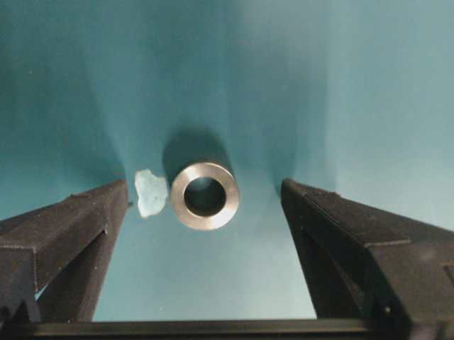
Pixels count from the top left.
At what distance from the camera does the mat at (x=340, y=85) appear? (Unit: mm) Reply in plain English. The mat at (x=340, y=85) is at a depth of 141 millimeters.
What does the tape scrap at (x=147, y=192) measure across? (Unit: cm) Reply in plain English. To grasp the tape scrap at (x=147, y=192), the gripper must open about 1 centimeter.
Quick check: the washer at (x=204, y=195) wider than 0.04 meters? No.
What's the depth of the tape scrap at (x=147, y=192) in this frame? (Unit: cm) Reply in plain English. The camera sees the tape scrap at (x=147, y=192) at a depth of 15 centimeters.
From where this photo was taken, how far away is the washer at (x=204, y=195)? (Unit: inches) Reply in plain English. From where the picture was taken, the washer at (x=204, y=195) is about 6 inches away.
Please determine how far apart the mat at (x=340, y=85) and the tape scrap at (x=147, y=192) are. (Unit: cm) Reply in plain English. The segment joining the mat at (x=340, y=85) and the tape scrap at (x=147, y=192) has a length of 7 centimeters.
